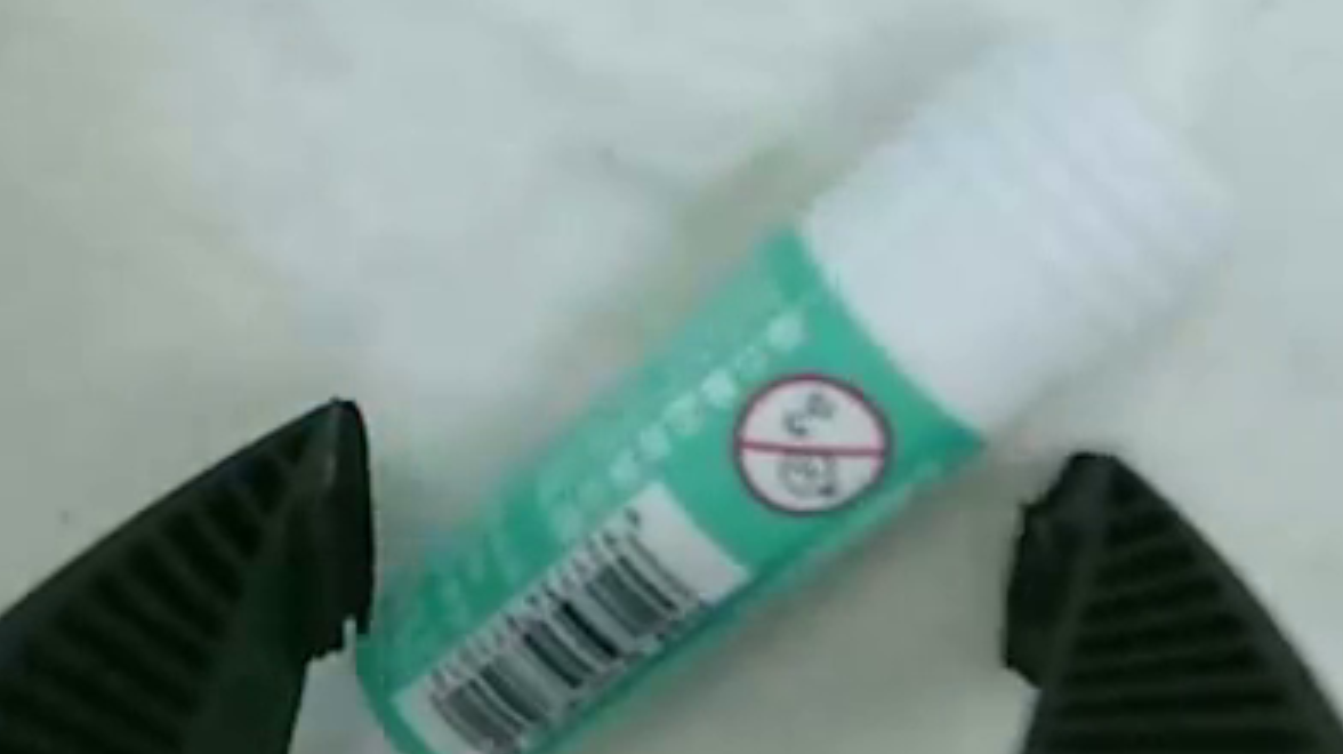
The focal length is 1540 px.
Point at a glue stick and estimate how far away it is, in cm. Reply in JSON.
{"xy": [1022, 221], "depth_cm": 11.9}
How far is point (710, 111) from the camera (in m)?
0.132
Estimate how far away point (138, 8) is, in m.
0.143
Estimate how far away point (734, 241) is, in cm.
13.7
